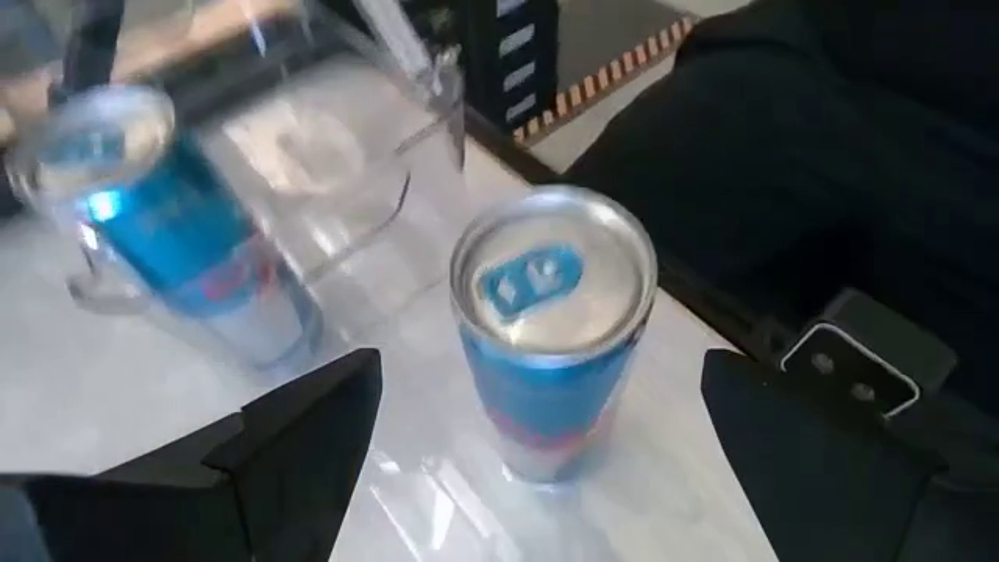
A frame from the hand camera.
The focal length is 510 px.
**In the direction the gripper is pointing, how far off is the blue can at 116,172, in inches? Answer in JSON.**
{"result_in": 2.4}

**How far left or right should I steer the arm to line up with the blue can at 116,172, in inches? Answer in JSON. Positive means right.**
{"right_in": -5.1}

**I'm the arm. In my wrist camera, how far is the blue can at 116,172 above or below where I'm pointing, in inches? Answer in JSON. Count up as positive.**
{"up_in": 1.4}

